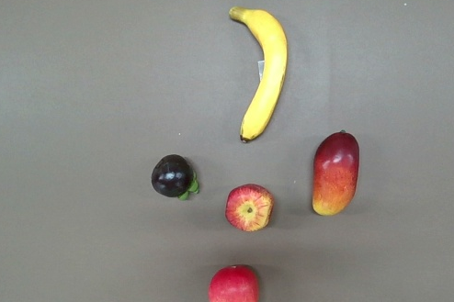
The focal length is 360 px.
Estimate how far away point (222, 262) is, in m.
0.572
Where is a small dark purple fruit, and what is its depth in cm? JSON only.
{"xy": [174, 176], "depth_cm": 49.9}
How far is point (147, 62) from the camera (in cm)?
53.3
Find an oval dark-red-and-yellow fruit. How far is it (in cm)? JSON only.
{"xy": [334, 174], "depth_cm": 48.5}
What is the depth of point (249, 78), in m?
0.528
